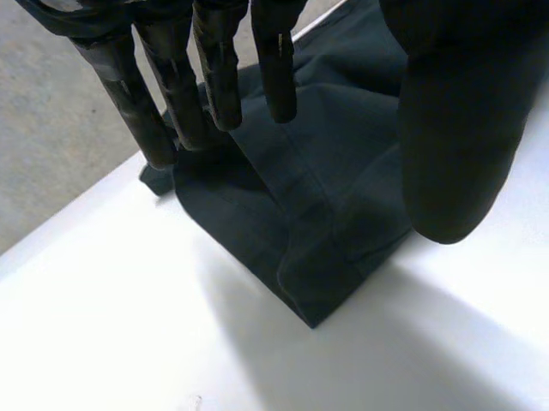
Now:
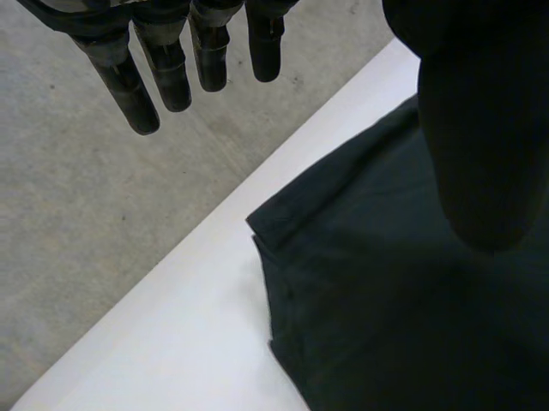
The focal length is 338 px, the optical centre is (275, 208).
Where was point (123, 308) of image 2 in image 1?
[90, 195]
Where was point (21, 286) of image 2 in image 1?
out of view
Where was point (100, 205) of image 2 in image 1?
[71, 94]
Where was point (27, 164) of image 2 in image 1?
out of view
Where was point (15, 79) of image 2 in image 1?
out of view
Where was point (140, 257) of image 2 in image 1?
[108, 152]
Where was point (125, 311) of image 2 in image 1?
[92, 196]
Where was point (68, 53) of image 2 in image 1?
out of view
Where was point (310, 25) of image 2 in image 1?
out of view
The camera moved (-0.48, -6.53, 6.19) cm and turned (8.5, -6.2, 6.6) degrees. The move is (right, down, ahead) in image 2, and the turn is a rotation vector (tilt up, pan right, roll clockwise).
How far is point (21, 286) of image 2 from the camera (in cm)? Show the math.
Same point in image 1: out of view, so can't triangulate
Estimated depth ≈ 53.2 cm
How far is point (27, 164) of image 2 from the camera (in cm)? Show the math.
Same point in image 1: out of view, so can't triangulate
Estimated depth ≈ 51.5 cm
